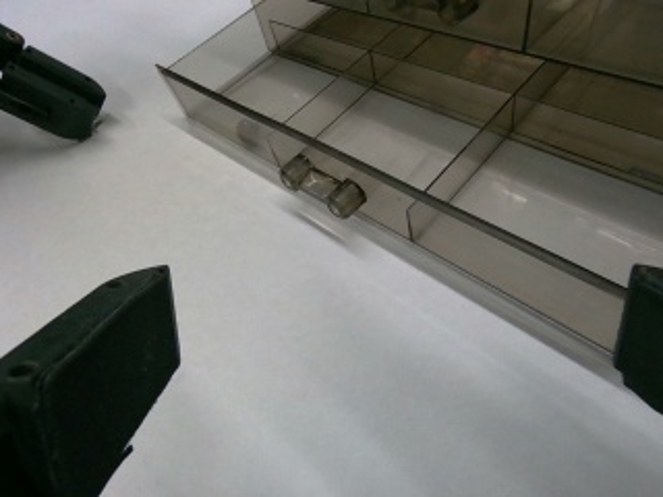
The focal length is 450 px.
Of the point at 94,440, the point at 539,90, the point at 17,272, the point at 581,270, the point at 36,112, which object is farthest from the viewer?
the point at 36,112

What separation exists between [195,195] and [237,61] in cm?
8.8

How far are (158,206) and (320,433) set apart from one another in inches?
4.91

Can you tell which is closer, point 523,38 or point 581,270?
point 581,270

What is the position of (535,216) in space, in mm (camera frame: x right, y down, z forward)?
(71, -11, 153)

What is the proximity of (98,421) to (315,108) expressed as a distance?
0.164 meters

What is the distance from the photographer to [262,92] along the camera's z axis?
237 millimetres

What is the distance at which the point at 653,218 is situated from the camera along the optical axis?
0.464 feet

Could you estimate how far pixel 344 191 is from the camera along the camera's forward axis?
0.501 ft

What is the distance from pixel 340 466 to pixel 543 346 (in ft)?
0.214

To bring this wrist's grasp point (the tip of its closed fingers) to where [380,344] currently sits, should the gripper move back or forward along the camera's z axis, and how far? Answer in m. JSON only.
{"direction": "forward", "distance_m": 0.025}

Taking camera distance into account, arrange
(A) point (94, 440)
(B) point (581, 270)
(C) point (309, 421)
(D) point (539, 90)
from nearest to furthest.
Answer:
(A) point (94, 440), (B) point (581, 270), (C) point (309, 421), (D) point (539, 90)

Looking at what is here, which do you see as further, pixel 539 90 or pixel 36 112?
pixel 36 112

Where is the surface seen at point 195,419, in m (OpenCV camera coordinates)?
(-0.040, 0.051, 0.135)

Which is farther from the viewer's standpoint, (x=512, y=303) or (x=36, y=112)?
(x=36, y=112)

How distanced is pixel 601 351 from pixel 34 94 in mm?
261

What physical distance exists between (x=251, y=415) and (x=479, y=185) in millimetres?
112

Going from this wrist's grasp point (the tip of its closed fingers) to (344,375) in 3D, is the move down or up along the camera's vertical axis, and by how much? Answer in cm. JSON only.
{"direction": "down", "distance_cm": 3.1}

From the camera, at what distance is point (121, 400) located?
0.222ft

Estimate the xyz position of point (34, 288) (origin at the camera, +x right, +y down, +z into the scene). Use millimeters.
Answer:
(-118, 16, 184)

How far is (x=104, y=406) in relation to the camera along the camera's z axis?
0.064 meters

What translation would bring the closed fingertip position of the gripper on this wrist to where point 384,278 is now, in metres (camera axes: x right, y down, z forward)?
(0.003, 0.004, 0.039)

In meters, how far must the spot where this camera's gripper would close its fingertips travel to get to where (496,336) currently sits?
0.043

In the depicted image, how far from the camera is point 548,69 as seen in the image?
0.487ft

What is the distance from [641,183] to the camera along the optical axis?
14.9 cm

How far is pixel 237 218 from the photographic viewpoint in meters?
0.184

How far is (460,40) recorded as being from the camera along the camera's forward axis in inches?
6.48
